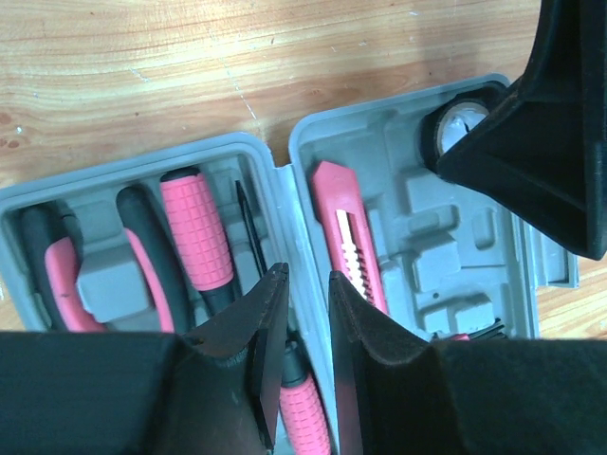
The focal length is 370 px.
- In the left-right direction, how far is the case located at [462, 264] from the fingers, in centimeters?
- 8.9cm right
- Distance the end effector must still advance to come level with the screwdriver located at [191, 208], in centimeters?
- 2.9cm
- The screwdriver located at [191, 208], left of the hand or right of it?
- left
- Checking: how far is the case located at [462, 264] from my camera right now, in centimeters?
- 21.4cm
